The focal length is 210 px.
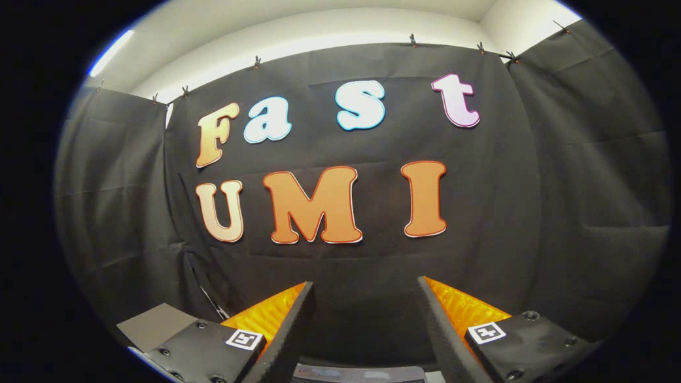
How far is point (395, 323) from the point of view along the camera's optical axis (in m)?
0.770

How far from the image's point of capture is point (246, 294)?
0.938 metres

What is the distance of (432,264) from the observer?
2.463ft

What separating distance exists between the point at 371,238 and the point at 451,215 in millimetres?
331

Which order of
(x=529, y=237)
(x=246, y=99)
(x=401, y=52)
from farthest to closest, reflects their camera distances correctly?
(x=246, y=99), (x=401, y=52), (x=529, y=237)

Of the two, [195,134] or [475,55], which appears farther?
[195,134]

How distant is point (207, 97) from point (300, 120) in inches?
27.84

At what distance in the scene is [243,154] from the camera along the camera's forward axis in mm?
892

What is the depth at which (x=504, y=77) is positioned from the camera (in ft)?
2.221

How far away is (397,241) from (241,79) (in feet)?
3.920

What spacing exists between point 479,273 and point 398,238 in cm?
41.8

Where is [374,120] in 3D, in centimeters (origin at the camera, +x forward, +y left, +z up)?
(78.4, -12.6, 31.6)

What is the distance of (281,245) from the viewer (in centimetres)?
86.9

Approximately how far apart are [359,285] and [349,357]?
0.594m

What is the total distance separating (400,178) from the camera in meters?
0.775

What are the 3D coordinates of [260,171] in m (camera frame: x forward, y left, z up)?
(0.874, 0.344, 0.101)

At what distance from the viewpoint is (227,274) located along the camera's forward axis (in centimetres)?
95.5

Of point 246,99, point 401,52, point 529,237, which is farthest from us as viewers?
point 246,99

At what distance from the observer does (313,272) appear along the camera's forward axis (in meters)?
0.843

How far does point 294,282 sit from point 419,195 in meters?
0.688

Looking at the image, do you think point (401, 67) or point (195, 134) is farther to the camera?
point (195, 134)

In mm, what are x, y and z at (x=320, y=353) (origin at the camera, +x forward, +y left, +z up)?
(856, 149, -1024)

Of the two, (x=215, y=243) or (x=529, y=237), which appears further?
(x=215, y=243)
